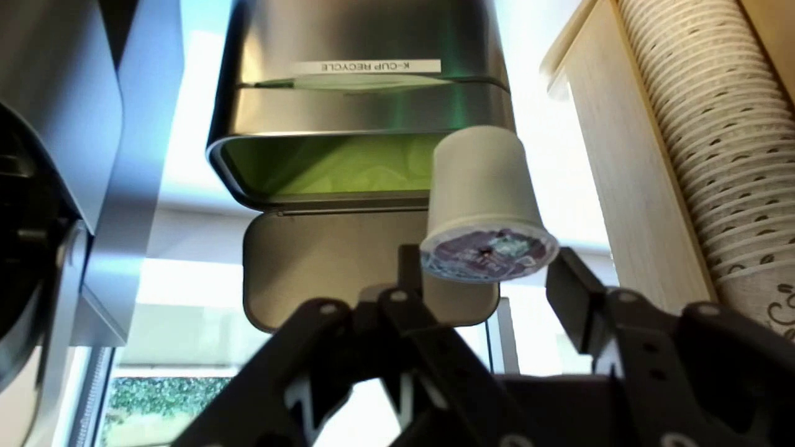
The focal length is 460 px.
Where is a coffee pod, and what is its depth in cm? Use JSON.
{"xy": [481, 180], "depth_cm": 16.2}
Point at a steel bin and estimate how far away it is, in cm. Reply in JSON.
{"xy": [366, 37], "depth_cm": 36.4}
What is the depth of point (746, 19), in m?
0.366
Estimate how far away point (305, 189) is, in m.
0.429
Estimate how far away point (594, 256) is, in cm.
119.2
